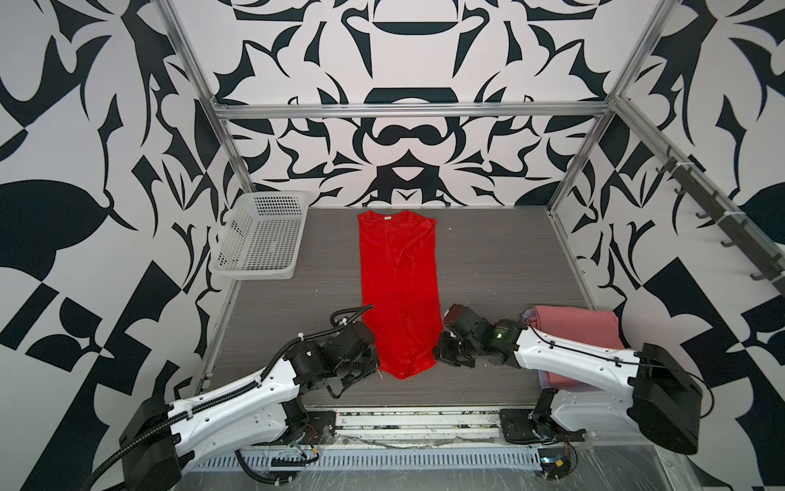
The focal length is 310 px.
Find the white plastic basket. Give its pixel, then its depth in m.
(261, 235), 1.143 m
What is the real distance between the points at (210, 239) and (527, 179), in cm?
113.2
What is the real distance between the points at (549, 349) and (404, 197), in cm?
84.1
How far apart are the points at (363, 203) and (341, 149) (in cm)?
25.0
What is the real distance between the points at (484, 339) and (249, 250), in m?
0.867
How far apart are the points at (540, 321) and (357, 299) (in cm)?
53.5
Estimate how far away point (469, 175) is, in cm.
117.5
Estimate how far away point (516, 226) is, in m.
1.223
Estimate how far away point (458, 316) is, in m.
0.634
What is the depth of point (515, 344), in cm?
56.6
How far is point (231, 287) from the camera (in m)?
1.070
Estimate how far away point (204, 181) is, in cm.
93.2
